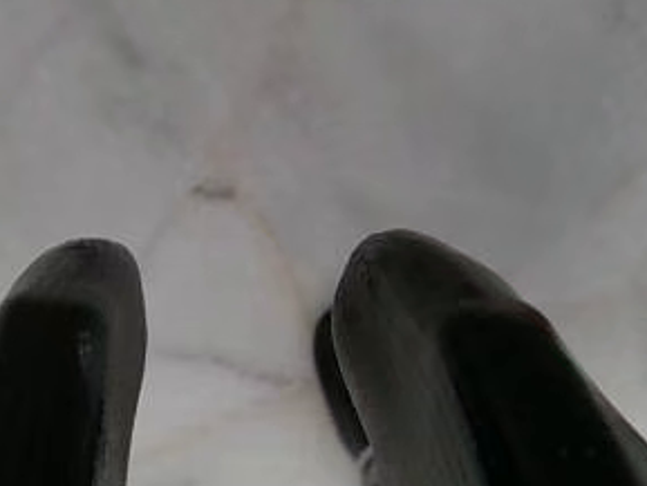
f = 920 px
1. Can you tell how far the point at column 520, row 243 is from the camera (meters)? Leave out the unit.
0.686
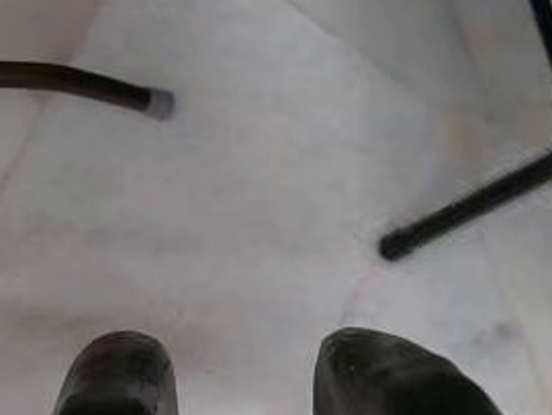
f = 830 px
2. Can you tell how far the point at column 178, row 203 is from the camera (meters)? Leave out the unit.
0.721
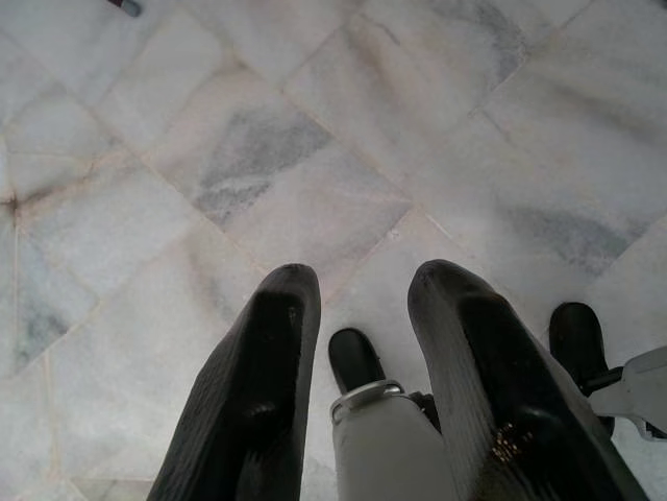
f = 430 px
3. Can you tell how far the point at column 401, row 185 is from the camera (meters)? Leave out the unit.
0.698
